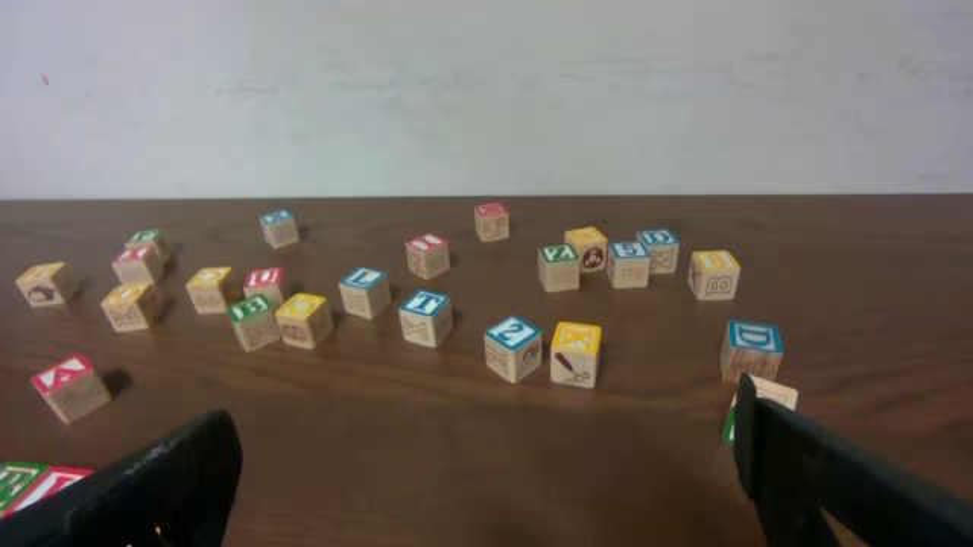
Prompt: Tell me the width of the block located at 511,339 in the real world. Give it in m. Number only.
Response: 0.039

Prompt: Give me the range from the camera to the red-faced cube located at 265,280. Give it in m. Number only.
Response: 0.424

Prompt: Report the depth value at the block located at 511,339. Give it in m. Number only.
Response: 0.334

